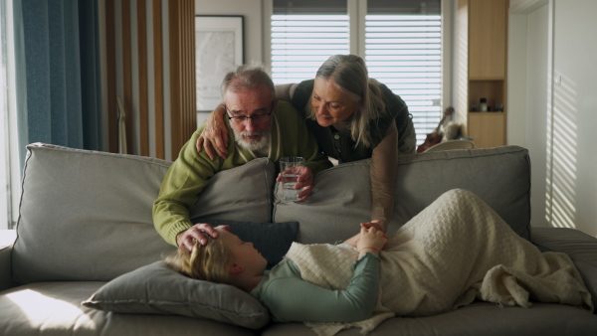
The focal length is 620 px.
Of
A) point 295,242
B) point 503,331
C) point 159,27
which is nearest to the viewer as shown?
point 503,331

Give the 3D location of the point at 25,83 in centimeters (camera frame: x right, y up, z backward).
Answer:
(-137, 43, -309)

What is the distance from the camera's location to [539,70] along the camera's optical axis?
5.68 metres

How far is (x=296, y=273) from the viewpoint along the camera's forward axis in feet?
6.33

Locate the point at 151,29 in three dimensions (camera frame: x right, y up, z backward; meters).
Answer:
(-0.98, 0.92, -4.12)

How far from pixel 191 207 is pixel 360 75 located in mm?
818

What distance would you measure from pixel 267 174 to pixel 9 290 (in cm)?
101

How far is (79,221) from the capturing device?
90.8 inches

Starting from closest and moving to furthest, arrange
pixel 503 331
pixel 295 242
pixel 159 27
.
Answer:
pixel 503 331, pixel 295 242, pixel 159 27

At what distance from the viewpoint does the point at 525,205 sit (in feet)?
7.67

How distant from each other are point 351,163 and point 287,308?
2.68 feet

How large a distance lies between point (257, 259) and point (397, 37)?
5.05 metres

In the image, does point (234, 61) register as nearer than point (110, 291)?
No

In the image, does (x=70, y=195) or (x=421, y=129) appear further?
(x=421, y=129)

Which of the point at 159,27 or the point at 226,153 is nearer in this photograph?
the point at 226,153

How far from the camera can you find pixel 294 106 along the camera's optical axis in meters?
2.60

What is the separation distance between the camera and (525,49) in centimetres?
598

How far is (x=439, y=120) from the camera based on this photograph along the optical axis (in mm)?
6688

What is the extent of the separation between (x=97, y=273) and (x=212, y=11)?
4.61 metres

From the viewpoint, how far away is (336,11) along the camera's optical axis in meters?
6.57

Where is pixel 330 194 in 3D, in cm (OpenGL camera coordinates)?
(12, -10, -238)

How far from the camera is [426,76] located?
664cm

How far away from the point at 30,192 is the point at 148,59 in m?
1.97
